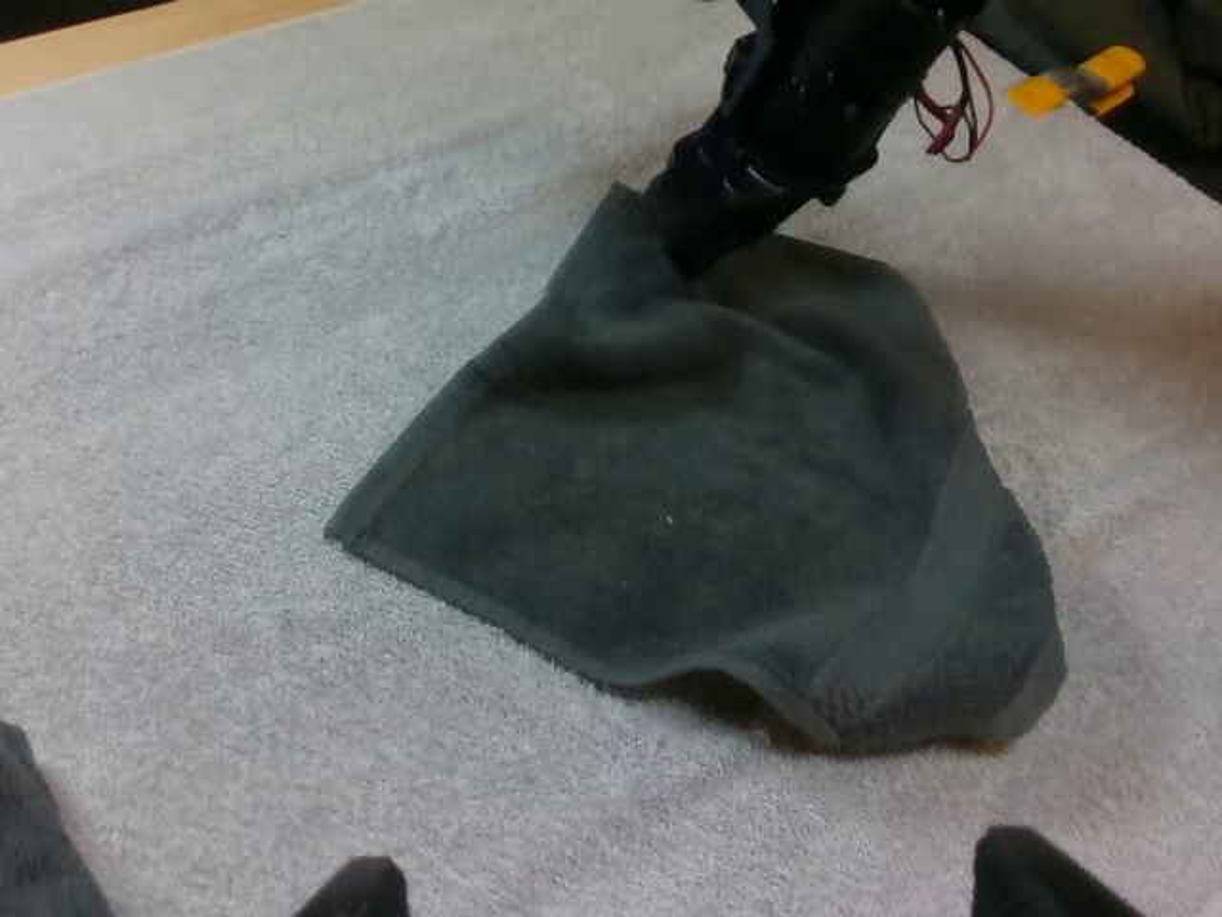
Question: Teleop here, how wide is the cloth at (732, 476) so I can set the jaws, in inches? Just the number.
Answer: 9.1

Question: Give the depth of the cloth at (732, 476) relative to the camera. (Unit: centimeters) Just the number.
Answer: 45.0

